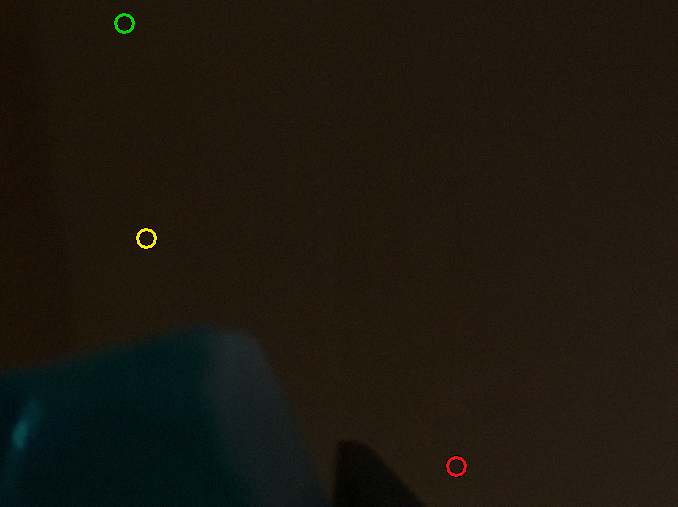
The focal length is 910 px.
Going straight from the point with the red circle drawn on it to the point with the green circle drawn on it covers 31.4 cm.
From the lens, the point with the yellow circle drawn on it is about 52.1 cm away.
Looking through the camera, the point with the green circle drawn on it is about 51.2 cm away.
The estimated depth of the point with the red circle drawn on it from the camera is 54.1 cm.
